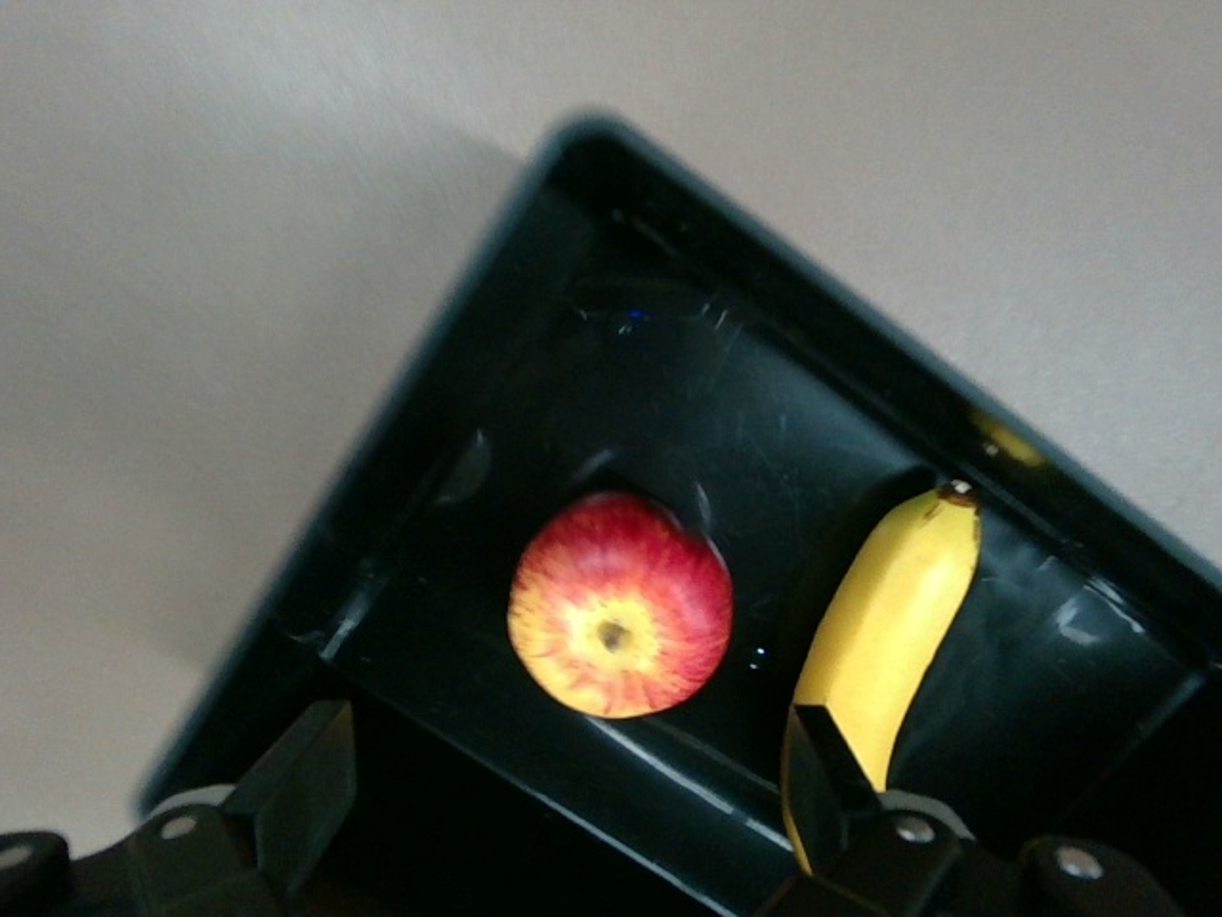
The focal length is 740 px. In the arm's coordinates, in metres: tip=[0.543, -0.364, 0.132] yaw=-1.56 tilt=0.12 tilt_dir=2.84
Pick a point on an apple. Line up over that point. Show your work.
Apple: at (621, 600)
Going straight down, the gripper lands at: (592, 621)
Offset right in the picture ≈ 0.009 m
Offset up in the picture ≈ 0.007 m
Picture right, in the arm's axes = (cos(yaw), sin(yaw)) = (cos(-1.56), sin(-1.56)) = (0.011, -1.000)
Picture up, in the arm's axes = (-sin(yaw), cos(yaw)) = (1.000, 0.011)
Move = offset right * picture right + offset up * picture up = 0.009 * (0.011, -1.000) + 0.007 * (1.000, 0.011) = (0.007, -0.009) m
New position = tip + move = (0.543, -0.364) + (0.007, -0.009) = (0.550, -0.373) m
Distance to move = sqrt(0.007^2 + (-0.009)^2) = 0.011 m
Already lined up (within 0.02 m)? 0.011 < 0.02, so yes
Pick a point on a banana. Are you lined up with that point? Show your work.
Banana: at (892, 610)
Going straight down, the gripper lands at: (592, 621)
Offset right in the picture ≈ 0.102 m
Offset up in the picture ≈ -0.008 m
Picture right, in the arm's axes = (cos(yaw), sin(yaw)) = (cos(-1.56), sin(-1.56)) = (0.011, -1.000)
Picture up, in the arm's axes = (-sin(yaw), cos(yaw)) = (1.000, 0.011)
Move = offset right * picture right + offset up * picture up = 0.102 * (0.011, -1.000) + (-0.008) * (1.000, 0.011) = (-0.007, -0.102) m
New position = tip + move = (0.543, -0.364) + (-0.007, -0.102) = (0.536, -0.466) m
Distance to move = sqrt((-0.007)^2 + (-0.102)^2) = 0.102 m
Lined up (within 0.02 m)? 0.102 >= 0.02, so no
